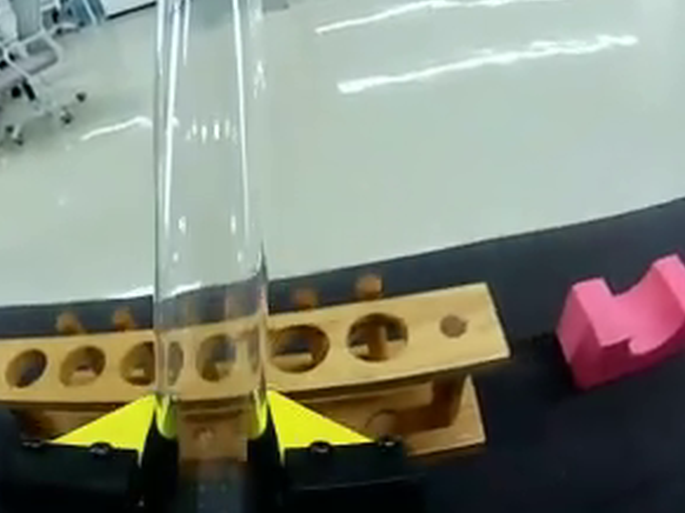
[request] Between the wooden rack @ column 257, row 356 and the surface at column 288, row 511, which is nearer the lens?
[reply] The surface at column 288, row 511
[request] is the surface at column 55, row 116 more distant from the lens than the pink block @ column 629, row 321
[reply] Yes
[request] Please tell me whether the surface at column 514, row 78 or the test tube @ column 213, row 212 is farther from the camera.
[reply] The surface at column 514, row 78
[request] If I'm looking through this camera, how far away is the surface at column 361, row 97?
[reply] 227.6 cm
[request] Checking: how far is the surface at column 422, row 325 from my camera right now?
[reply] 18.1 cm
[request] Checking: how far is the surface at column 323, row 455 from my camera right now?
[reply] 9.3 cm
